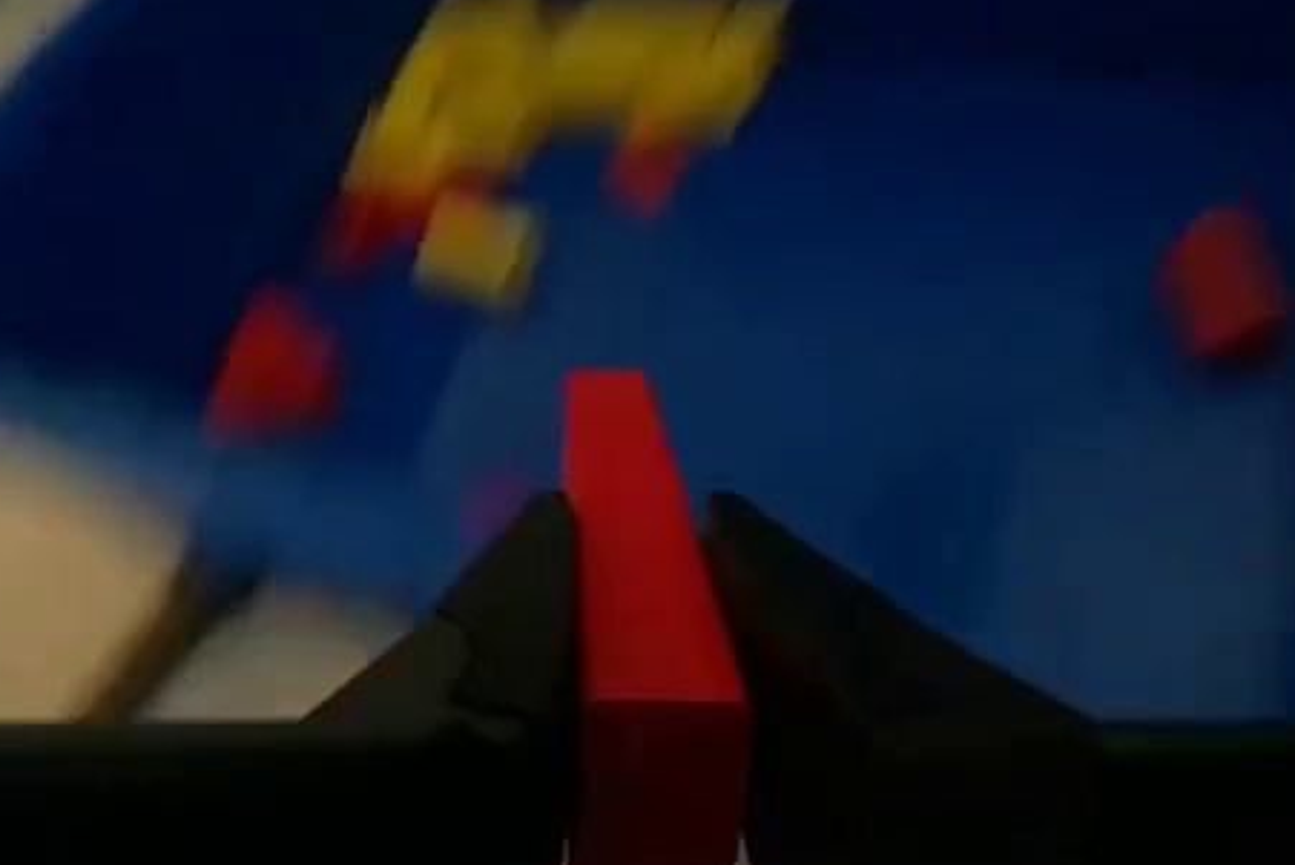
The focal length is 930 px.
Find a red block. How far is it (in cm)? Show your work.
Location: (1224, 291)
Endpoints: (1171, 304), (1272, 270)
Size in the image = √((1272 - 1171)² + (304 - 270)²) = 107 px
True size ≈ 4.6 cm
Distance from the camera = focal length · true size / size in the image = 930 · 4.6 / 107 = 40.0 cm
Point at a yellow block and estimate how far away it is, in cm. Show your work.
Location: (478, 254)
Endpoints: (425, 237), (531, 264)
Size in the image = √((531 - 425)² + (264 - 237)²) = 109 px
True size ≈ 6.6 cm
Distance from the camera = focal length · true size / size in the image = 930 · 6.6 / 109 = 56.3 cm
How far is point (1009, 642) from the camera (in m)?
0.36
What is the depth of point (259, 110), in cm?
50.7
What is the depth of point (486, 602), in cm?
7.6
